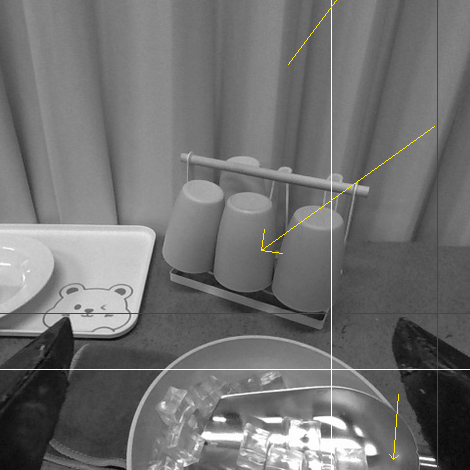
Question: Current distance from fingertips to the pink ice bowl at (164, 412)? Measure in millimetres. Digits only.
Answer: 242

